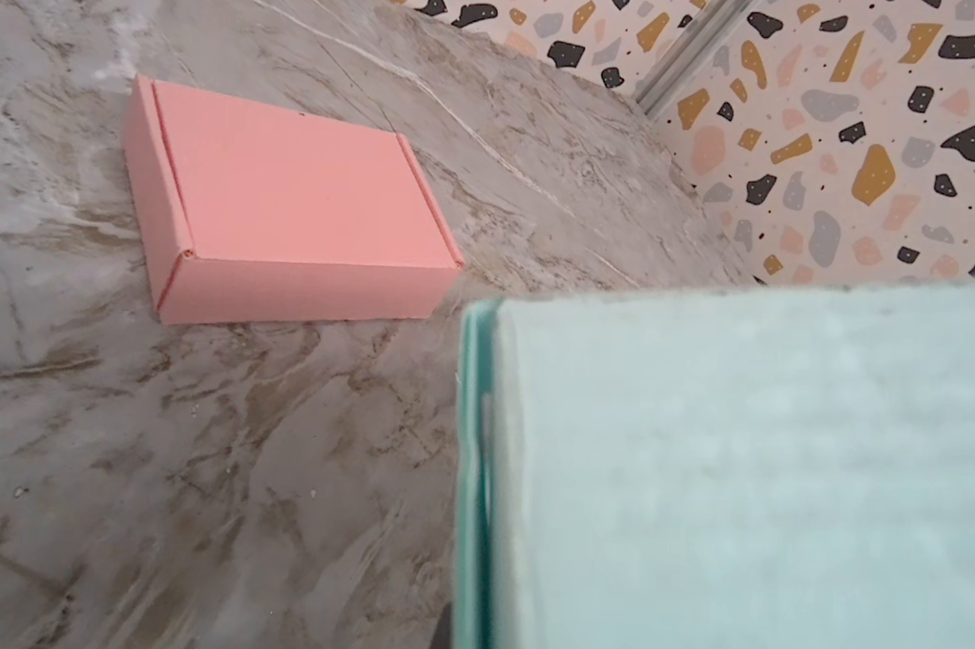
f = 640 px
* **the pink paper box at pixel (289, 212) L-R distance from jaws:** Left 9 centimetres.
* **the pink paper box along-axis offset from the gripper tips:** 23 centimetres.
